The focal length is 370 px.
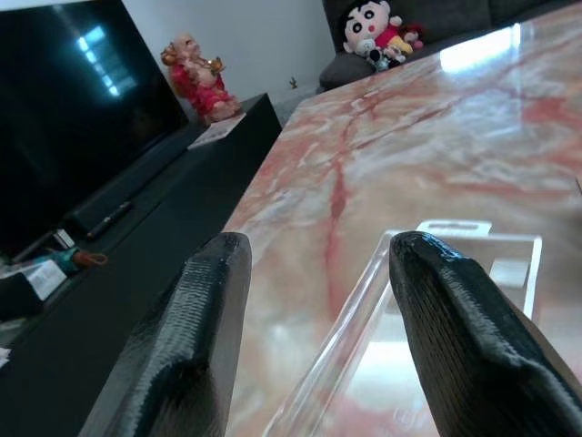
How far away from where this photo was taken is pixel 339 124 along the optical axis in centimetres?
60.5

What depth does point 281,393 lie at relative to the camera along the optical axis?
22.6cm

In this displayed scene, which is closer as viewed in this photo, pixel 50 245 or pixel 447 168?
pixel 447 168

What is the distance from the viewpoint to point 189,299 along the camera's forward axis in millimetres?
63

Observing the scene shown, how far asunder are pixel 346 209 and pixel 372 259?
3.58 inches

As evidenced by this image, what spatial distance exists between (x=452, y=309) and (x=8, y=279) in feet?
3.360

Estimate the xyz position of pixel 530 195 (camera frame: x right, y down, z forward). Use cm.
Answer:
(18.5, -1.8, 28.5)

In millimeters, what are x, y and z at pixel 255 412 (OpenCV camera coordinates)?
(-23, 117, 223)

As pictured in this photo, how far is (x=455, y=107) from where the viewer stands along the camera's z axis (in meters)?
0.478

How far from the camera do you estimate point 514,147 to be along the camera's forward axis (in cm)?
34.9

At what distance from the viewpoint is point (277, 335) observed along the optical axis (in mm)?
268

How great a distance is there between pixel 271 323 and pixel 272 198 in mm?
215

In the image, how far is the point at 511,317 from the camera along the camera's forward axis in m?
0.060

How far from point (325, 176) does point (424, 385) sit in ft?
1.277

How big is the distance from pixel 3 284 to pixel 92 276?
0.178m

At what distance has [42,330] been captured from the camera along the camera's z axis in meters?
0.821

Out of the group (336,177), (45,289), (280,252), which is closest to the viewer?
(280,252)

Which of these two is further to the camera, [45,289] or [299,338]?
[45,289]

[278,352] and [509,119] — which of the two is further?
[509,119]

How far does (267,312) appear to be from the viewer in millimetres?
293

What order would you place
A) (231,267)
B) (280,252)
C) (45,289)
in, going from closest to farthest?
(231,267)
(280,252)
(45,289)

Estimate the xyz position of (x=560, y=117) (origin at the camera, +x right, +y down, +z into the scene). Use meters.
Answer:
(0.264, -0.099, 0.361)

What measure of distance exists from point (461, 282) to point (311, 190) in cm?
37.6
